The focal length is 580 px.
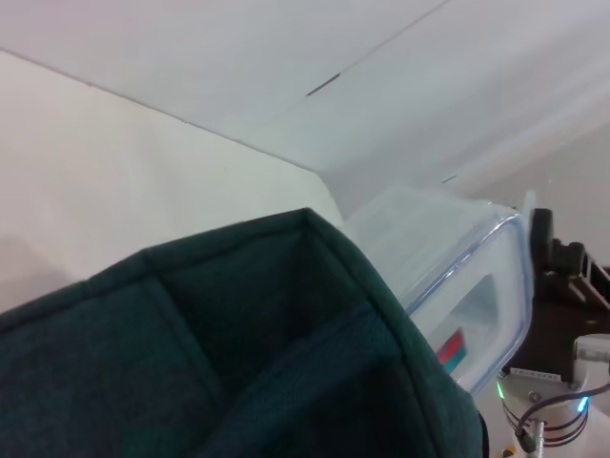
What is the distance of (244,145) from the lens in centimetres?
69.7

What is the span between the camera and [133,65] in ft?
1.56

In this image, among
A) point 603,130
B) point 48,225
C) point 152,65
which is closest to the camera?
point 48,225

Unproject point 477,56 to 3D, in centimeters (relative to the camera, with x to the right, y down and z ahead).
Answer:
(21.7, -21.4, 71.5)

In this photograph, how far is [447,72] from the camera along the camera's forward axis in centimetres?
72.4

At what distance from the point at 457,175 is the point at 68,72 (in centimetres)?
94.9

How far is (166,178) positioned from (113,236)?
111 mm

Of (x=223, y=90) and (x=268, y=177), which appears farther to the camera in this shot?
(x=268, y=177)

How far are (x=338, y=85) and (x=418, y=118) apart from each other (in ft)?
0.76

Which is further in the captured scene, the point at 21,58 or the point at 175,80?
the point at 175,80

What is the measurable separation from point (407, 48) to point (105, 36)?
32.7cm

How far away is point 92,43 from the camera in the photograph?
435 mm

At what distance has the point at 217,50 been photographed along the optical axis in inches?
19.64

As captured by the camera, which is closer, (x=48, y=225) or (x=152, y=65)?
(x=48, y=225)

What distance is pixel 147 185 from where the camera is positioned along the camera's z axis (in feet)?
1.63

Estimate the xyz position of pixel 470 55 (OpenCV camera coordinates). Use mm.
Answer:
(207, -213, 707)

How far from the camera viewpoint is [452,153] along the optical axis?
1.07 m

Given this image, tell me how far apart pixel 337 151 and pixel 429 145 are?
0.22 m

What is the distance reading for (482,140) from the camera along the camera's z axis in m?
1.08

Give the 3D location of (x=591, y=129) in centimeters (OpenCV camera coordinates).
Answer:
(69.5, -24.4, 139.5)

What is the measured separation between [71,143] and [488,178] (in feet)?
3.89

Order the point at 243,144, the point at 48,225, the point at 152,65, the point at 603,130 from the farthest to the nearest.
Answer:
the point at 603,130, the point at 243,144, the point at 152,65, the point at 48,225

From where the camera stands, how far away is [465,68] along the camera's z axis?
28.97 inches
